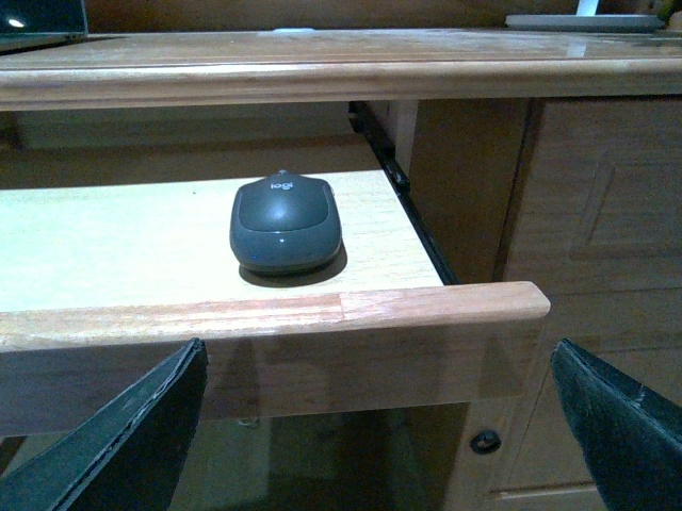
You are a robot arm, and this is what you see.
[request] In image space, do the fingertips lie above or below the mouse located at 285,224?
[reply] below
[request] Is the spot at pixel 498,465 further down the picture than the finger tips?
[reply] yes
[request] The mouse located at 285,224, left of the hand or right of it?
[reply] left
